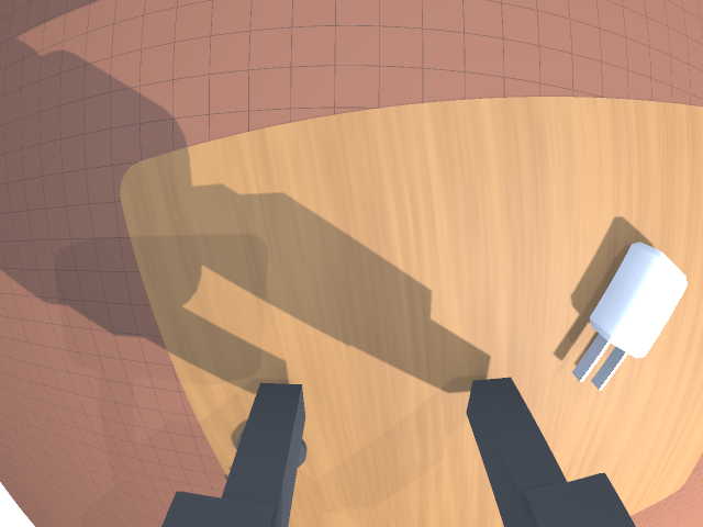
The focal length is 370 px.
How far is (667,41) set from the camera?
8.1cm

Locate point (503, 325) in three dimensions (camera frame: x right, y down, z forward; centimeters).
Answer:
(5.1, 2.1, 11.4)

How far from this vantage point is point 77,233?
0.105m

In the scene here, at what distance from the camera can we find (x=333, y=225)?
0.342ft

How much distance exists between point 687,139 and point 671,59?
3.1 cm

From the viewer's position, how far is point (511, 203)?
101mm

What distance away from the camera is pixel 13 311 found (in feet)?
0.382

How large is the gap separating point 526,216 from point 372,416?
87mm

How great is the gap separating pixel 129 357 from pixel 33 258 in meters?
0.058

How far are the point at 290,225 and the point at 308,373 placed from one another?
0.051 m

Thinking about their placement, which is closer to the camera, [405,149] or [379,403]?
[405,149]

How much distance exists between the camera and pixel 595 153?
9.6cm

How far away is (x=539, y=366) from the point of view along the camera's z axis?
0.119 meters

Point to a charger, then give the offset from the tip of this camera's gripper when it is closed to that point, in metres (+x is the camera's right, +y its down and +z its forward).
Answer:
(632, 310), offset (0.079, -0.030, -0.022)

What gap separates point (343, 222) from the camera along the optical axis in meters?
0.104

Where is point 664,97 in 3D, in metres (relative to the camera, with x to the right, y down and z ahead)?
(0.112, -0.060, 0.088)

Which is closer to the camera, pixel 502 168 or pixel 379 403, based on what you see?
pixel 502 168
